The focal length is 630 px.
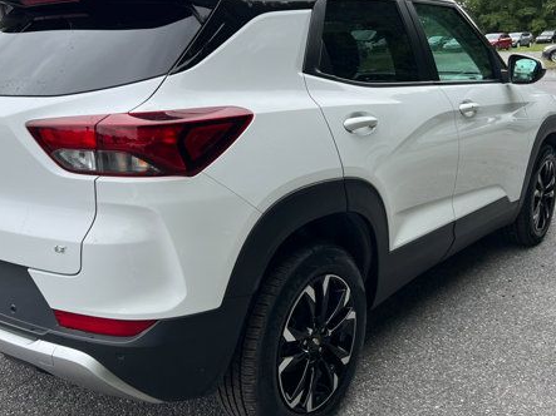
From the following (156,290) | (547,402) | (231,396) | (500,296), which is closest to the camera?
(156,290)

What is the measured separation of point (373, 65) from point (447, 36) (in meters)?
0.93

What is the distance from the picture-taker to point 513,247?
185 inches

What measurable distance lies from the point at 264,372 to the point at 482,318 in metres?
1.77

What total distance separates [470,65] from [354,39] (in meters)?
1.23

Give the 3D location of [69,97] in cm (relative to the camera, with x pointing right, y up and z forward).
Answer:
(-65, 35, 192)

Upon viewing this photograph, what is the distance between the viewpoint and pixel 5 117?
1.95 m

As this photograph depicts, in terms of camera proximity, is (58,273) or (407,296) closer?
(58,273)

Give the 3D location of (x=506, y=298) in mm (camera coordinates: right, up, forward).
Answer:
(1329, -530, 3800)

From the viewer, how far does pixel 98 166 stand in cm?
181

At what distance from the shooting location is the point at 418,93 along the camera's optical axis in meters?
2.95

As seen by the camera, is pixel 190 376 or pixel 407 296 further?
pixel 407 296

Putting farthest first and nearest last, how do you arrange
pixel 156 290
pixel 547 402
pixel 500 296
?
pixel 500 296 → pixel 547 402 → pixel 156 290

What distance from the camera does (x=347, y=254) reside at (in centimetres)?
251

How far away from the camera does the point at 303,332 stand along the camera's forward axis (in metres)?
2.36

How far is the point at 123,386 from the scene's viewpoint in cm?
191

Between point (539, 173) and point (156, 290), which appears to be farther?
point (539, 173)

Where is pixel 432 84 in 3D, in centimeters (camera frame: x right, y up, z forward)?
(75, 60, 312)

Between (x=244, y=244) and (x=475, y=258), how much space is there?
2900 mm

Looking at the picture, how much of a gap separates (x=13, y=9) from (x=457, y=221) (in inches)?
92.4

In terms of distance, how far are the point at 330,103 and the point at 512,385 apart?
152cm

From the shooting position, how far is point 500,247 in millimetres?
4710

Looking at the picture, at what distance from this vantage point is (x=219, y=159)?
75.3 inches
